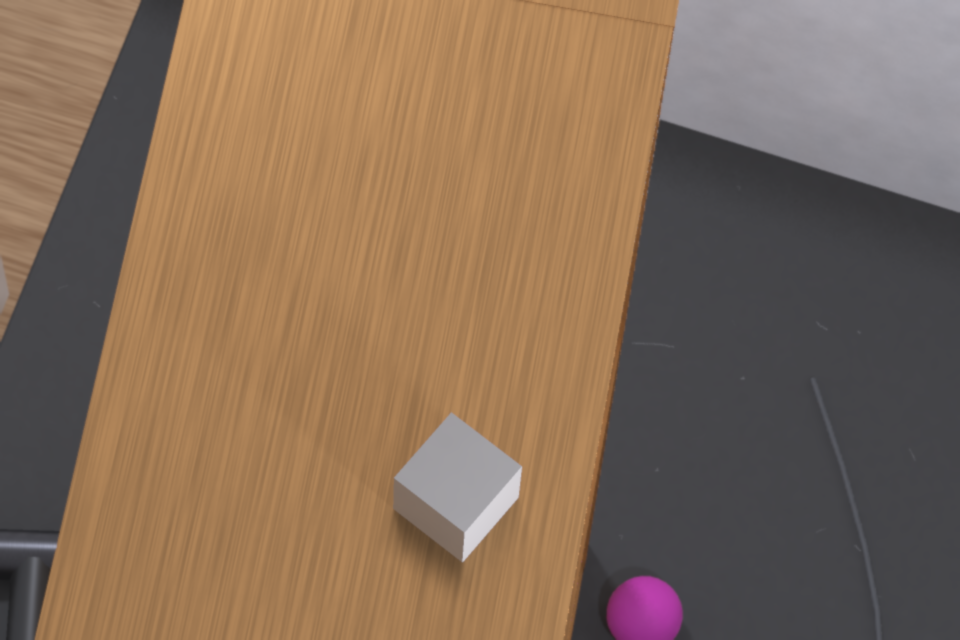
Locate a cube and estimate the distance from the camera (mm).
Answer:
[456,487], 1380 mm

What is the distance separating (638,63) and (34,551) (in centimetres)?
67.7

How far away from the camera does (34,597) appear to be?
6.701ft

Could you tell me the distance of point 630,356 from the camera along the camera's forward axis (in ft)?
6.993

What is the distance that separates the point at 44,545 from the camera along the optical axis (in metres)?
2.053

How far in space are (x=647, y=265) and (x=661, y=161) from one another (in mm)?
64

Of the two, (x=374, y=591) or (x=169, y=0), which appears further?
(x=169, y=0)

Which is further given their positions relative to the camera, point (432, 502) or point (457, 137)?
point (457, 137)

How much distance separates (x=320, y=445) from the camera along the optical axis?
4.656 feet

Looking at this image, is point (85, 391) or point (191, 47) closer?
point (191, 47)

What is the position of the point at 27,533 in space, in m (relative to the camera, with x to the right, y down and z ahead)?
(-0.238, 0.112, 2.058)

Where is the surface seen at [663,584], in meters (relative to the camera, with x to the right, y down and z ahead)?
(0.096, 0.138, 2.048)

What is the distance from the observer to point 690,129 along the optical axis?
2.185 metres

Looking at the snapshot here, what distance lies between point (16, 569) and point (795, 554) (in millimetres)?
413

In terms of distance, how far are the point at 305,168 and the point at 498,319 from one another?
94mm

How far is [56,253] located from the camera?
2.145 metres

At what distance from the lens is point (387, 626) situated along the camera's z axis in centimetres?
139.4

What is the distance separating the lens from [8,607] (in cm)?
205.2
